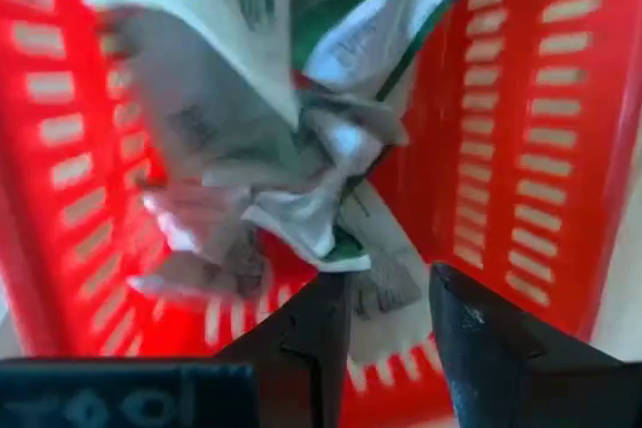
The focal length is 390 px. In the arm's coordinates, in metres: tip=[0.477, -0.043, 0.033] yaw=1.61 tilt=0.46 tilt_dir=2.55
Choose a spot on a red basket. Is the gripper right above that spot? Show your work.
Red basket: pixel (503, 186)
Spot straight below the gripper: (395, 282)
Gap right in the picture ≈ 0.032 m
Gap up in the picture ≈ 0.027 m
Picture right, in the arm's axes = (cos(yaw), sin(yaw)) = (cos(1.61), sin(1.61)) = (-0.039, 0.999)
Picture up, in the arm's axes = (-sin(yaw), cos(yaw)) = (-0.999, -0.039)
Move = gap right × picture right + gap up × picture up = 0.032 × (-0.039, 0.999) + 0.027 × (-0.999, -0.039) = (-0.028, 0.031) m
Target = tip + move = (0.477, -0.043) + (-0.028, 0.031) = (0.449, -0.012) m
Length of the move = √((-0.028)² + 0.031²) = 0.042 m
Lined up (within 0.02 m)? 0.042 ≥ 0.02, so no
